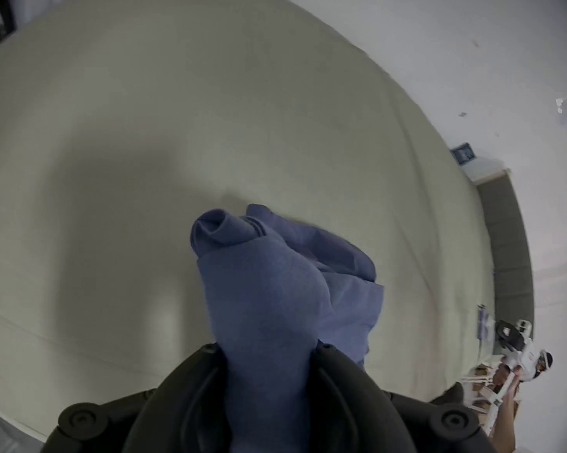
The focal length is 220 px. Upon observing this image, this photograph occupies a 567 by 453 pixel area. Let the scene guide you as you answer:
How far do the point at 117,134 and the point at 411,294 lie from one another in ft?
1.51

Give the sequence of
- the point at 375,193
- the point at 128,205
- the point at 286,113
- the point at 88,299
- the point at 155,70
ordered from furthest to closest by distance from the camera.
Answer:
the point at 375,193 → the point at 286,113 → the point at 155,70 → the point at 128,205 → the point at 88,299

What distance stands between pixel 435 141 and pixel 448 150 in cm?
21.6

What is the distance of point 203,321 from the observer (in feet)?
0.53

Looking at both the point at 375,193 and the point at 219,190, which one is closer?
the point at 219,190

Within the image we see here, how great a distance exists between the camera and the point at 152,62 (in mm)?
188

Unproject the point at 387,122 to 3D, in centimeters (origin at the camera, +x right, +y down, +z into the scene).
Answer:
(24.1, -24.3, 43.8)

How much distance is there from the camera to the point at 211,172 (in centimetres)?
19.7

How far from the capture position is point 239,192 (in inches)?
8.19

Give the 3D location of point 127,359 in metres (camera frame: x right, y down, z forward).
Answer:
(-0.120, 0.103, 0.120)

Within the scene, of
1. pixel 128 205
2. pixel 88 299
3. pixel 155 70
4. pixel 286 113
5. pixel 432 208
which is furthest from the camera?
pixel 432 208

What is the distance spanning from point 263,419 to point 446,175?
0.84 meters

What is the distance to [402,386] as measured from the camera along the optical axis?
0.28m

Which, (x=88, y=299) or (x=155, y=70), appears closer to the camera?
(x=88, y=299)

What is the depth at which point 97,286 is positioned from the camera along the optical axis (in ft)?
0.41

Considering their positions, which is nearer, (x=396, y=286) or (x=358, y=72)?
(x=396, y=286)

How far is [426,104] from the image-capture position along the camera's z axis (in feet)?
2.93

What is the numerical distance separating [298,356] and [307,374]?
1.0cm

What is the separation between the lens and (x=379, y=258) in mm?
297

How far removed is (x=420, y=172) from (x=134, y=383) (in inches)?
24.34

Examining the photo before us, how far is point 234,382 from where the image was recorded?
3.03 inches

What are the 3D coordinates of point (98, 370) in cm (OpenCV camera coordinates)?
(-14.3, 11.0, 10.3)

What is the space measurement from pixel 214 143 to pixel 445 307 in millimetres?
567
